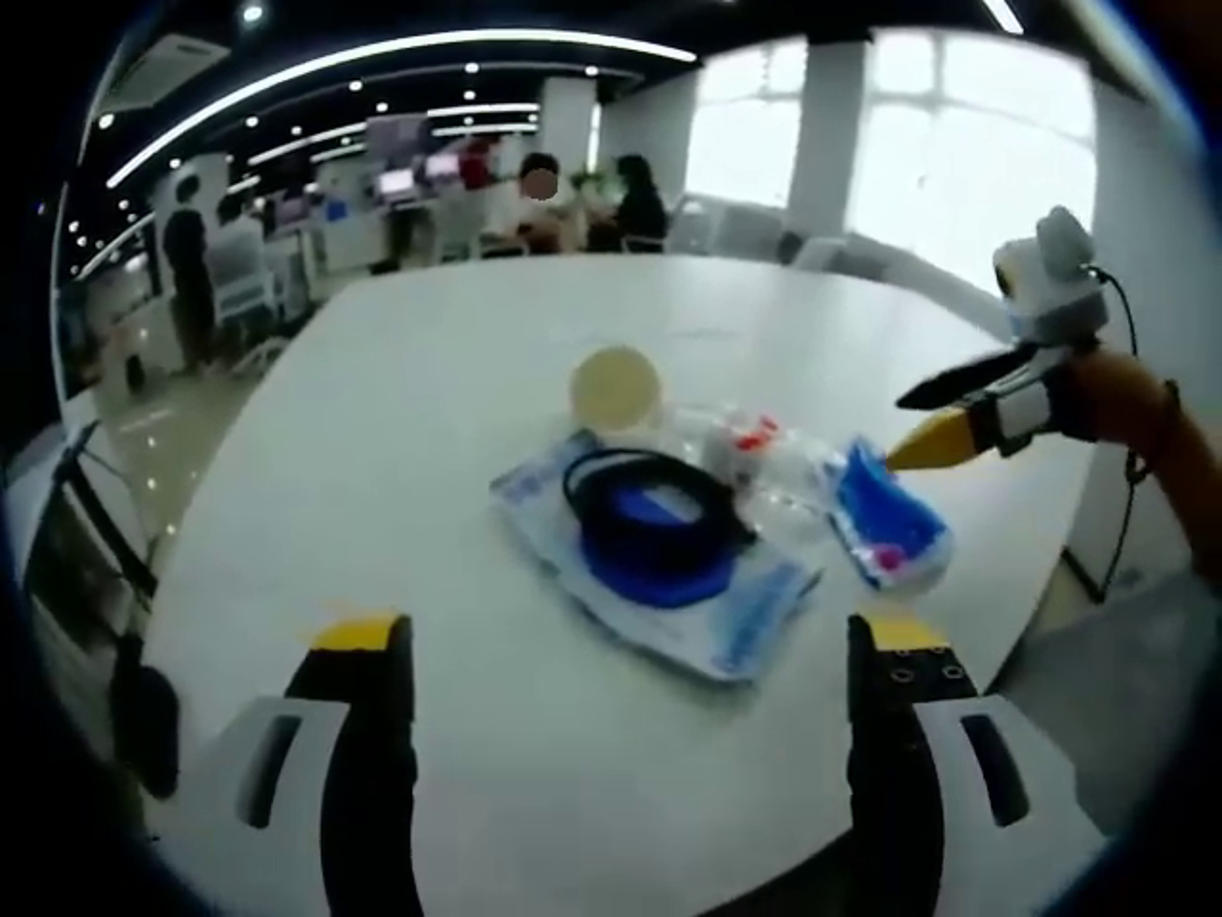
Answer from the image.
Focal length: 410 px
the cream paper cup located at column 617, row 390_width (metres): 0.073
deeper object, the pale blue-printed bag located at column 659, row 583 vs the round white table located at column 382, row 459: round white table
